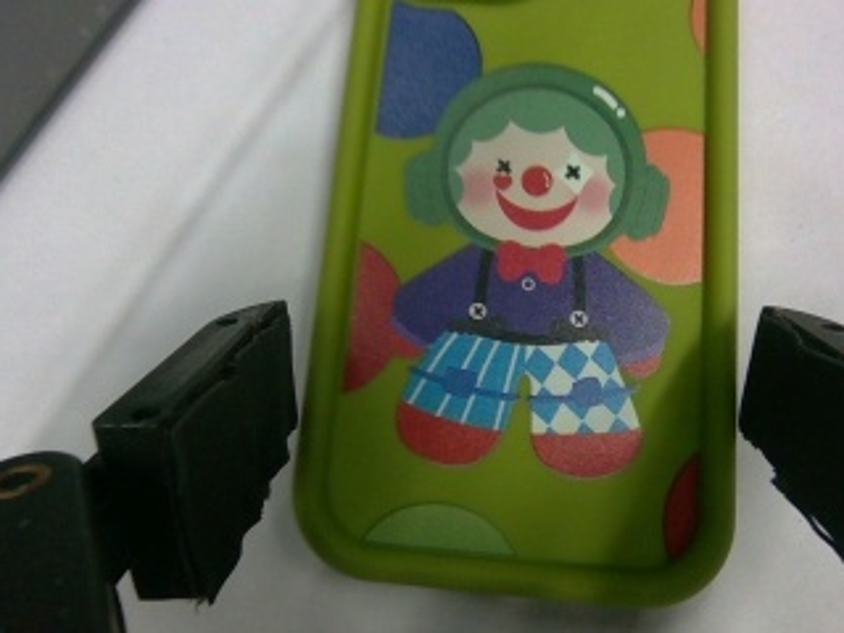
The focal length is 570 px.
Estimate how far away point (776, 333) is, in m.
0.081
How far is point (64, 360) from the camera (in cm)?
11.4
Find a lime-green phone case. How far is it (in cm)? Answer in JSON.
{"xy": [515, 462], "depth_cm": 8.7}
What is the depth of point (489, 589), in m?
0.092
